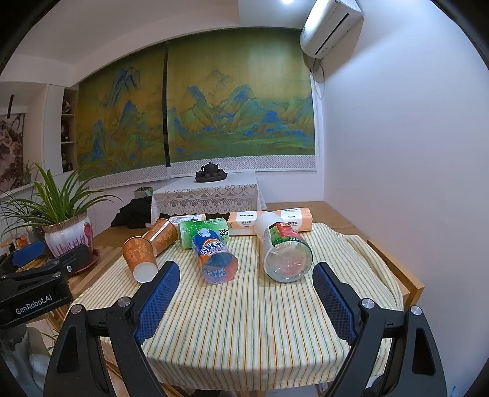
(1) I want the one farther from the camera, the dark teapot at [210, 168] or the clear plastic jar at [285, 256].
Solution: The dark teapot
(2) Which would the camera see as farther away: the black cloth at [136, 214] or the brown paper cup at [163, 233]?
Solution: The black cloth
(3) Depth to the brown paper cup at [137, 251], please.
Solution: ~31.6 centimetres
